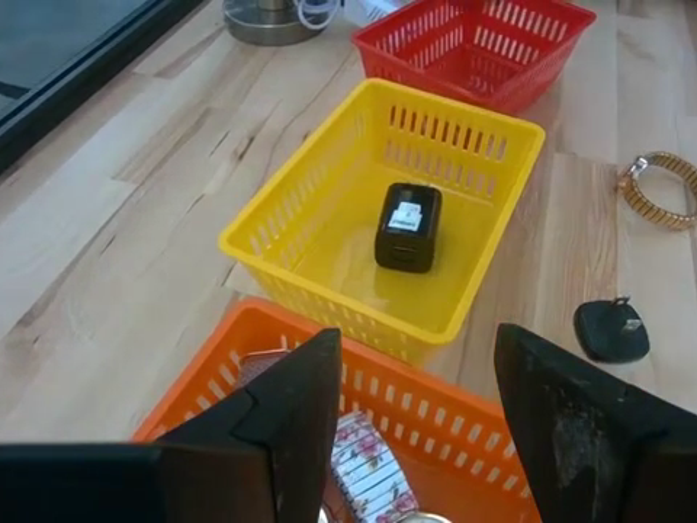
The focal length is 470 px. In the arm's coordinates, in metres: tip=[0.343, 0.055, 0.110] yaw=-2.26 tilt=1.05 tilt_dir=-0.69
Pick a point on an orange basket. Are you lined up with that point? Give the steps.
Orange basket: at (392, 407)
Where the gripper would land, going straight down: (406, 488)
Gap right in the picture ≈ -0.005 m
Gap up in the picture ≈ 0.022 m
Picture right, in the arm's axes = (cos(yaw), sin(yaw)) = (cos(-2.26), sin(-2.26)) = (-0.636, -0.772)
Picture up, in the arm's axes = (-sin(yaw), cos(yaw)) = (0.772, -0.636)
Move = gap right * picture right + gap up * picture up = -0.005 * (-0.636, -0.772) + 0.022 * (0.772, -0.636) = (0.020, -0.010) m
Target = tip + move = (0.343, 0.055) + (0.020, -0.010) = (0.363, 0.045) m
Length of the move = sqrt(0.020^2 + (-0.010)^2) = 0.022 m
Lined up (within 0.02 m)? 0.022 >= 0.02, so no
